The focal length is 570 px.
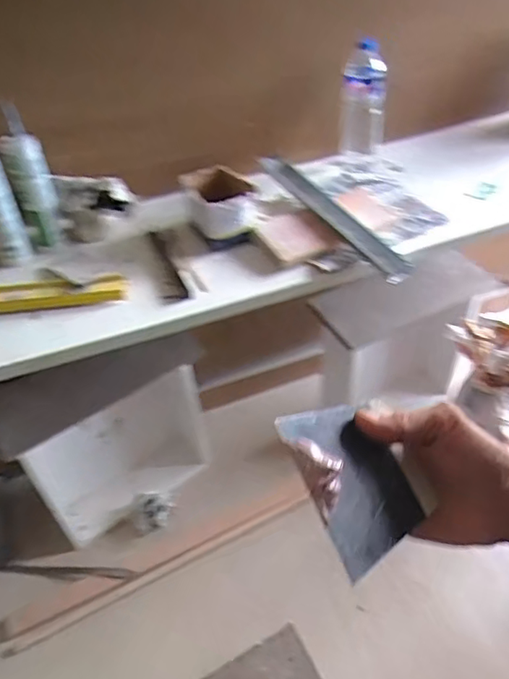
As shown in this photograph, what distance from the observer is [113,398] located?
4.919 ft

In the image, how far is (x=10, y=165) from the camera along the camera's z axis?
1009 millimetres

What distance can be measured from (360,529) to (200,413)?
131.9cm

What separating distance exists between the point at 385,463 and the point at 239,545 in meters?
1.221

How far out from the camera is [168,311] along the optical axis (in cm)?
102.5

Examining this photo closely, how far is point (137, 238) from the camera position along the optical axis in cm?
115.0

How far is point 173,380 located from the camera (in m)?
1.524

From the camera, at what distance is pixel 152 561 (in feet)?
4.863

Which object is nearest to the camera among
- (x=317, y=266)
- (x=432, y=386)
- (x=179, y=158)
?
(x=317, y=266)

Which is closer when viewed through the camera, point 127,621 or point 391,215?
point 391,215

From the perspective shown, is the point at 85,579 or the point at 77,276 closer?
the point at 77,276

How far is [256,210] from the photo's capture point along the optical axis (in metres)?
1.116

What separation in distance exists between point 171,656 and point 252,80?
1.362 m

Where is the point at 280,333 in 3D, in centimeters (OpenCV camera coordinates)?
(7.3, -1.6, 156.6)

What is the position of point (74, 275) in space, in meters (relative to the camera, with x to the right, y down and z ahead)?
(-0.331, -0.119, 1.070)

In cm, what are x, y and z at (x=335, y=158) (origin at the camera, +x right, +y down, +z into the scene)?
(20.1, -44.4, 138.8)

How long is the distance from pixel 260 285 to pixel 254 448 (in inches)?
29.53

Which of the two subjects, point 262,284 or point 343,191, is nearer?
point 262,284

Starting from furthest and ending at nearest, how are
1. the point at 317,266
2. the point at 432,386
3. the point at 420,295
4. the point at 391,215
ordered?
the point at 432,386 > the point at 420,295 > the point at 391,215 > the point at 317,266

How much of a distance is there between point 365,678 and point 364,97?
4.400ft

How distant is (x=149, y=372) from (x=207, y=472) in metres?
0.348

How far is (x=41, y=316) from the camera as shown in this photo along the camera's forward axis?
99.5 centimetres

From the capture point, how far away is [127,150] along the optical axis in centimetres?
131.6
